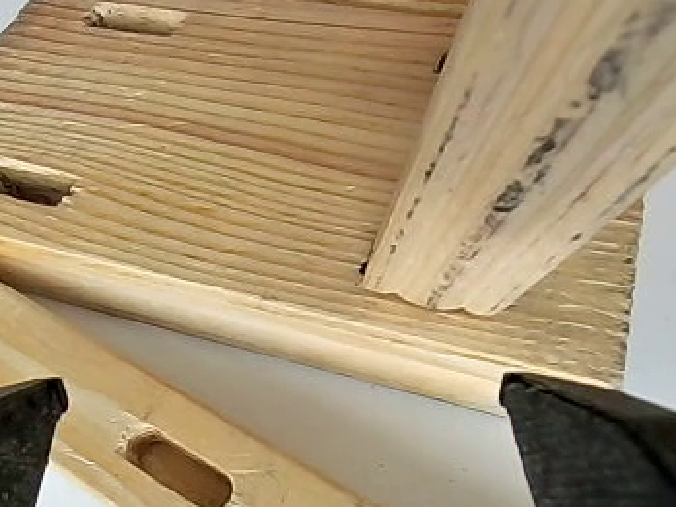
Of the point at <26, 199> and the point at <296, 41>, the shallower in depth is the point at <26, 199>.
The point at <319, 82> is at a depth of 0.207 m.
In the real scene, the point at <319, 82> and the point at <391, 117> are separated by 0.029 m, point to point.
